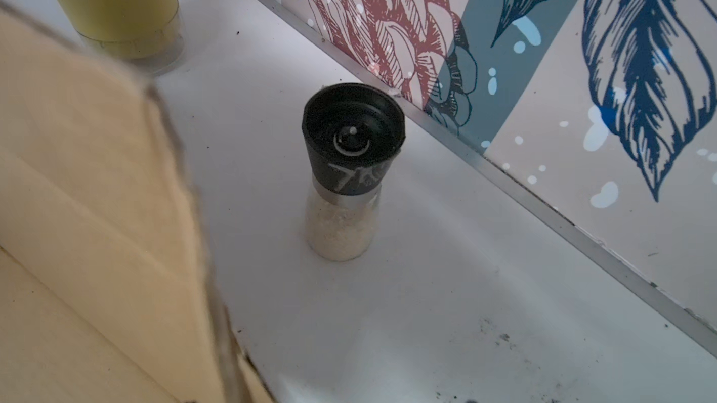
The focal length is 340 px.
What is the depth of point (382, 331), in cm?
27.3
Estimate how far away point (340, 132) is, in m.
0.207
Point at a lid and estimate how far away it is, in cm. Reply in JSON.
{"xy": [353, 122], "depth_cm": 21.2}
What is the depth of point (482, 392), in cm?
25.7
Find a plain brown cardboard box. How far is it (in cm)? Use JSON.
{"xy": [40, 341], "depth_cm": 25.6}
